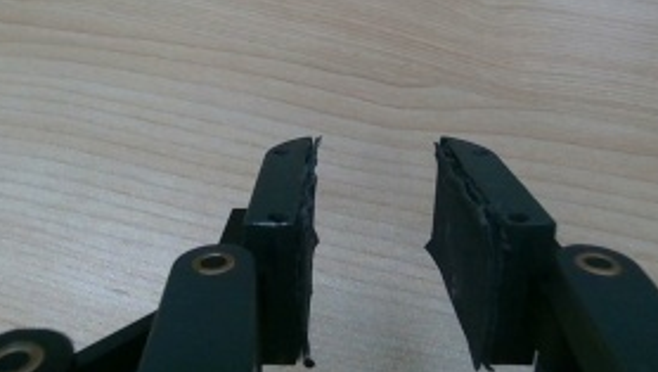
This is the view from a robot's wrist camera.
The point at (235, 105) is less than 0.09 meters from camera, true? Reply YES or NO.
NO
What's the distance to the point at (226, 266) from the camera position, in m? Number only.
0.073
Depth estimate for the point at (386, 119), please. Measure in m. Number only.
0.172
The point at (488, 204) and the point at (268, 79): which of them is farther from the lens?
point at (268, 79)
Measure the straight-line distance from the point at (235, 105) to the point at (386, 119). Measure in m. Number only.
0.052
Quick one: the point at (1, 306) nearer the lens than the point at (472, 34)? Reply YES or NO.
YES
